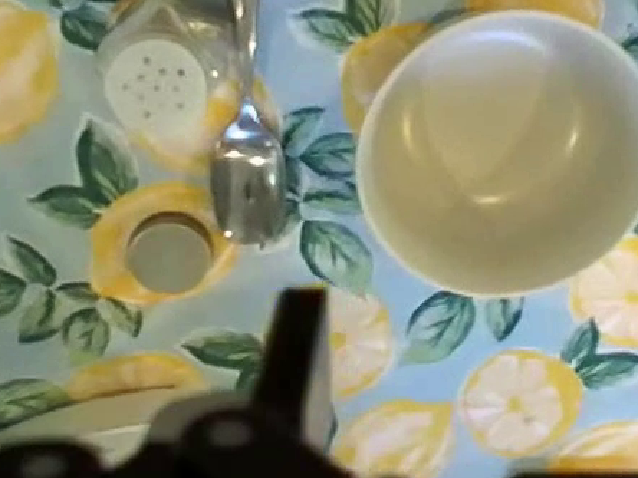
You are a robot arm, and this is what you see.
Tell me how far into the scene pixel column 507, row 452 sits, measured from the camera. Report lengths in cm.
64.4 cm
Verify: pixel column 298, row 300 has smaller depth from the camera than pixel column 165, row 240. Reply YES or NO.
YES
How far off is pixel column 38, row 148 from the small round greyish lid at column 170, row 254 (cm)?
8.4 cm
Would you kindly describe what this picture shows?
A dark gripper is seen over a lemon-patterned tablecloth holding a whitish bowl, a shaker with a perforated top, a shiny metal utensil, a small round greyish object and part of a pale rounded item at the lower left.
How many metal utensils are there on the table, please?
Just one.
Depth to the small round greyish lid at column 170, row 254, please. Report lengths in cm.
55.6 cm
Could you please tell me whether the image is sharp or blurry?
The image is somewhat soft and blurry, especially around the dark gripper at the bottom.
